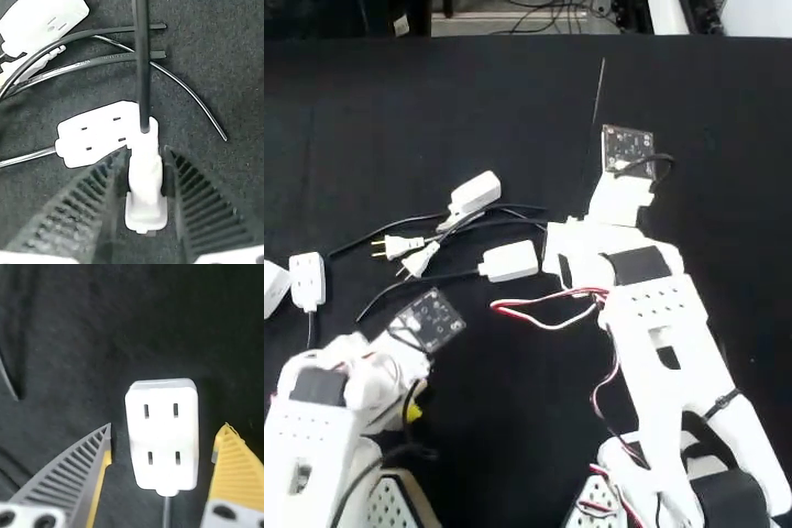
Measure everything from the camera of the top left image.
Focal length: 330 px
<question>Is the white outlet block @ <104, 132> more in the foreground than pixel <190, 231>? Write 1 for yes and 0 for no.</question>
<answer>0</answer>
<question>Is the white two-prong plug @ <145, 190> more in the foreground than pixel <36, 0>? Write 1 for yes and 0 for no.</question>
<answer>1</answer>
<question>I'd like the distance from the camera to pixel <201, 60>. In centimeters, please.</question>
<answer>Somewhere near 18.6 centimeters.</answer>
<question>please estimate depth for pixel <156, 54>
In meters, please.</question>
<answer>Roughly 0.189 meters from the viewpoint.</answer>
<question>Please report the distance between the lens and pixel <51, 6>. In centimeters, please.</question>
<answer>Somewhere near 18.4 centimeters.</answer>
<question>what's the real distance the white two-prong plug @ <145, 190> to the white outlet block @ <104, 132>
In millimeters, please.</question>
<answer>Estimated: 68 millimeters.</answer>
